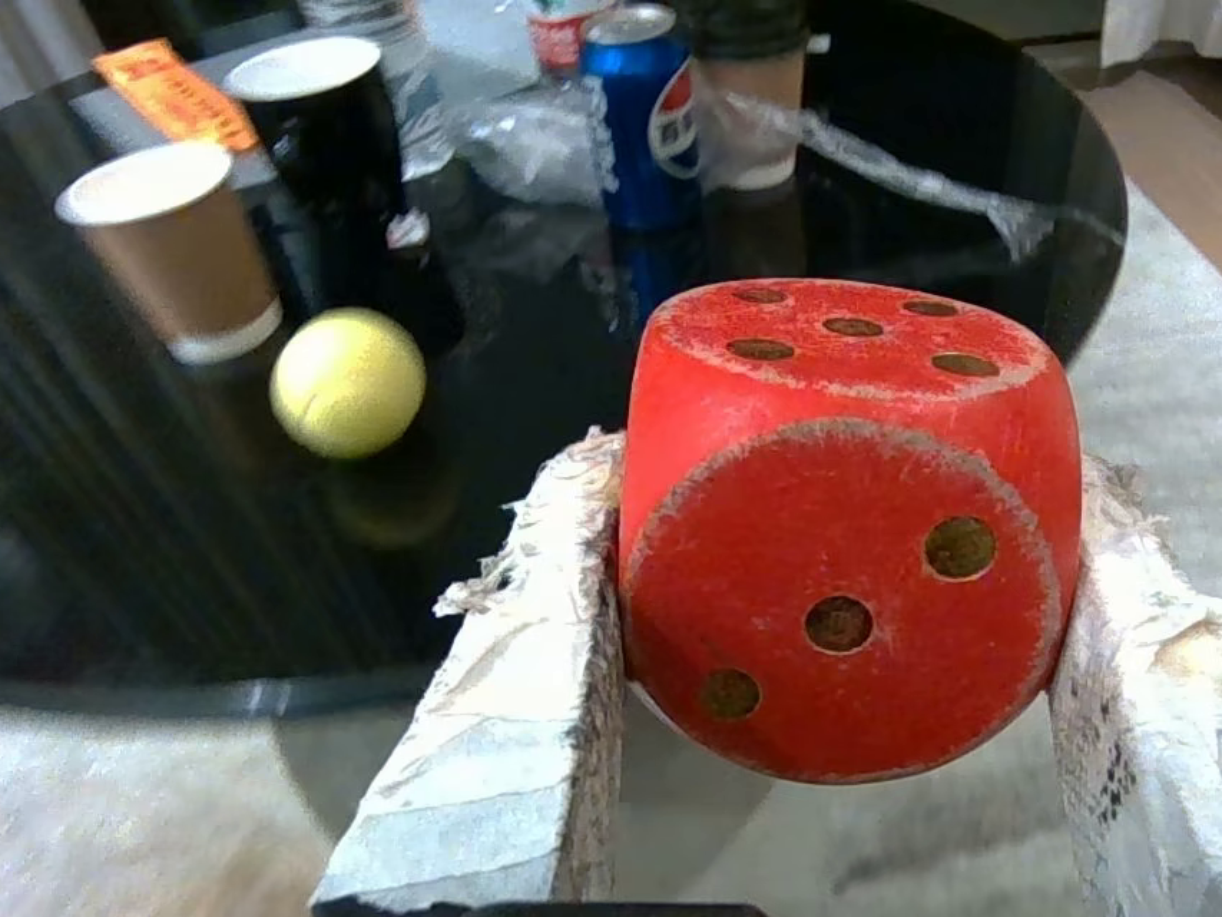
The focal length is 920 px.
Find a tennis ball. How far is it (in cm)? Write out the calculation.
Position in the image: (348, 381)
Edges: (307, 446), (391, 320)
Size in pixels = √((391 − 307)² + (446 − 320)²) = 151 px
True size ≈ 6.9 cm
Distance = focal length × true size ÷ size in pixels = 920 × 6.9 ÷ 151 = 42.0 cm
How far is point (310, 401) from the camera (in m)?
0.41
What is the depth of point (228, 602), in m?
0.39
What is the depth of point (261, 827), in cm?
77.5
